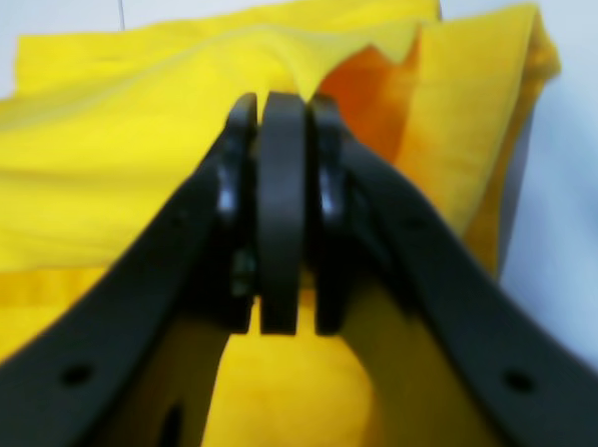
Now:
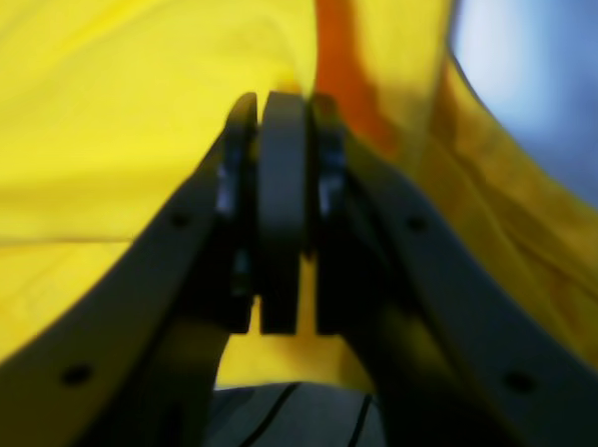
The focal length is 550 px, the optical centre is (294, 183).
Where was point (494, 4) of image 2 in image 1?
hidden
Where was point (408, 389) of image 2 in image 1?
on the gripper
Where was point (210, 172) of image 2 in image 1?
on the gripper
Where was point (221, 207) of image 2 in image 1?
on the gripper
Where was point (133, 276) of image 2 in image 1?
on the gripper
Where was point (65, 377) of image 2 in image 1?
on the gripper
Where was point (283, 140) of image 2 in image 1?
on the gripper
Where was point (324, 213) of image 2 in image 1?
on the gripper
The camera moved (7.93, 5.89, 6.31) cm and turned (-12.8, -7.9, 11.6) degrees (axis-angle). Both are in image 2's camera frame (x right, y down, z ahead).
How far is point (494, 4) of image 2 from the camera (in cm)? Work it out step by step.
Same point in image 1: hidden, so can't triangulate
Estimated depth ≈ 13.4 cm
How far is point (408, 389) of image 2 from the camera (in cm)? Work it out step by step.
Same point in image 1: it moves with the camera, so can't triangulate
Estimated depth ≈ 7.5 cm
